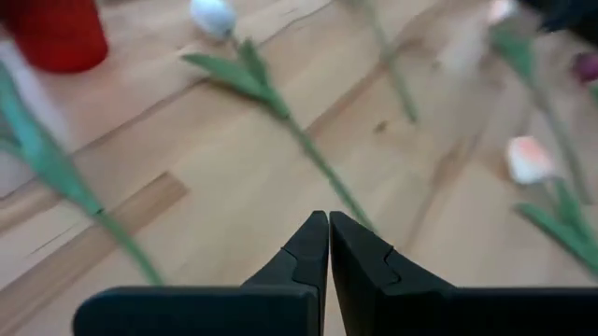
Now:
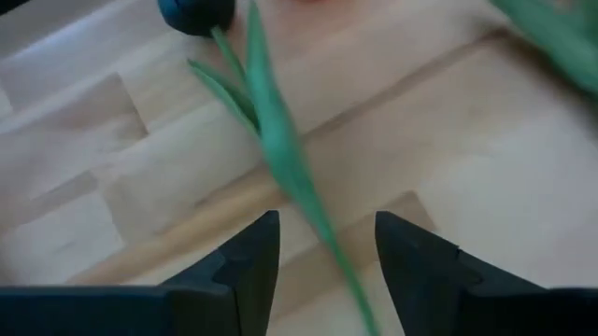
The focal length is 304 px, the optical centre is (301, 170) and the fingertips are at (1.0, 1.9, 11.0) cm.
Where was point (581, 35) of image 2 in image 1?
[249, 74]
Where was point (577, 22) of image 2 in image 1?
[246, 67]
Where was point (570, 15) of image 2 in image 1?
[241, 64]
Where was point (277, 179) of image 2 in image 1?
[48, 183]
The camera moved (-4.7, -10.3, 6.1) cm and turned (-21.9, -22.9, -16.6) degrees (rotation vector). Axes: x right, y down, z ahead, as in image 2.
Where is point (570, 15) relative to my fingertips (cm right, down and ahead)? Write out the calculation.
Match in image 1: (241, 64)
Lens distortion: small
Corrected for the turn = (241, 64) rotated by (21.9, 22.9, 16.6) degrees = (428, -98)
Shift in x = 428 - 570 = -142 px
Pixels from centre = 428 - 301 = 127 px
Depth = (focal length * move right - pixels from centre * move ahead) / shift = (304 * (-4.7) - 127 * 6.1) / (-142) = (-1428.8 - 774.7) / (-142) = -2203.5 / (-142) = 15.5 cm
Right of the camera ≈ 13.9 cm
Down from the camera ≈ -8.0 cm
Offset = (right, down, depth) - fingertips = (13.9, -8.0, 15.5) - (1.0, 1.9, 11.0) = (12.9, -9.9, 4.5) cm
Is that point where the fingertips would close? no
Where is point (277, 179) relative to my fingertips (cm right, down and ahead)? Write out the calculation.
Match in image 1: (48, 183)
Lens distortion: small
Corrected for the turn = (48, 183) rotated by (21.9, 22.9, 16.6) degrees = (217, 23)
Shift in y = 23 - 179 = -156 px
Pixels from centre = 23 - 170 = -147 px
Depth = (focal length * move down - pixels from centre * move ahead) / shift = (304 * (-10.3) - (-147) * 6.1) / (-156) = (-3131.2 - (-896.7)) / (-156) = -2234.5 / (-156) = 14.3 cm
Right of the camera = (x - centre x) * depth / focal length = (277 - 301) * 14.3 / 304 = -1.1 cm
Down from the camera = (y - centre y) * depth / focal length = (179 - 170) * 14.3 / 304 = 0.4 cm
Offset = (right, down, depth) - fingertips = (-1.1, 0.4, 14.3) - (1.0, 1.9, 11.0) = (-2.1, -1.5, 3.3) cm
Is that point where the fingertips would close? no
